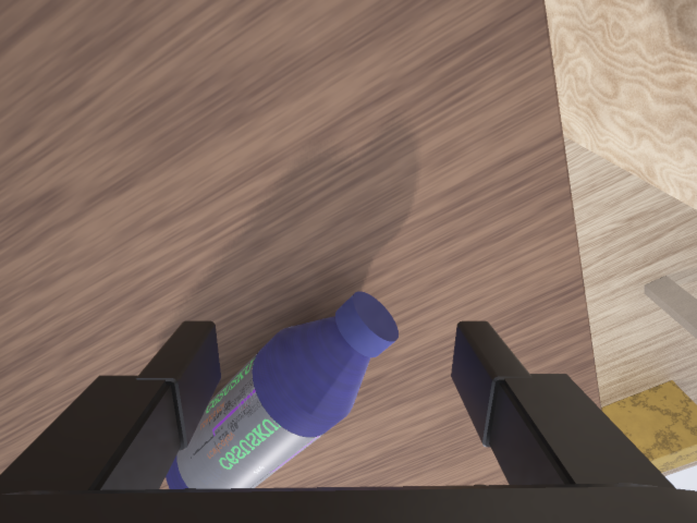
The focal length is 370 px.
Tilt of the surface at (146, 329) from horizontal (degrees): 0°
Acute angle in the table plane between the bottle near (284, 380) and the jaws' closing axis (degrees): 50°
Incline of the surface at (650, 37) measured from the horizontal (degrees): 90°
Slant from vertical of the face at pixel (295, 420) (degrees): 72°
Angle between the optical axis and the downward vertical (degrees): 38°
